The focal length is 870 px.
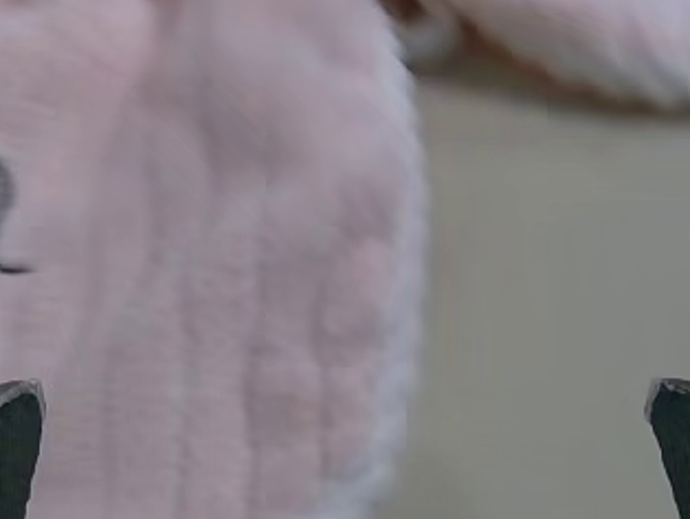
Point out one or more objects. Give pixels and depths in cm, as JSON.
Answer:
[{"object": "towel", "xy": [203, 245], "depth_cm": 16.4}]

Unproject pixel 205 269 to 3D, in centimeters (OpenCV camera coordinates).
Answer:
(-2.6, 0.2, 16.0)

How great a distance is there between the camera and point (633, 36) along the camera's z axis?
19.6 centimetres

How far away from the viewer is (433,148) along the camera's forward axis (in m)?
0.179

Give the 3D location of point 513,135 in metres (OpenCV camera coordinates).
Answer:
(0.033, -0.025, 0.182)

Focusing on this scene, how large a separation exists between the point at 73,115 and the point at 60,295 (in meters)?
0.042

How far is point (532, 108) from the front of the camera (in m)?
0.187

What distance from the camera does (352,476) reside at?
0.454ft

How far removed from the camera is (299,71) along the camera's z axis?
18.4cm

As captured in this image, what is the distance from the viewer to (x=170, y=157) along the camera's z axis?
0.570 ft

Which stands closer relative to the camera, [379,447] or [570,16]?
[379,447]

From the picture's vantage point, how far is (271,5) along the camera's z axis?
7.51 inches

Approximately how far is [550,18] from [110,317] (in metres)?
0.115

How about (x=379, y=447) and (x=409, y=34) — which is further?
(x=409, y=34)

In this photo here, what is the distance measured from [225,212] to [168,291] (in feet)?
0.067

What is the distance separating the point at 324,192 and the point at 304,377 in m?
0.040

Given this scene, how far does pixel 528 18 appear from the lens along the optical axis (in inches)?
7.78
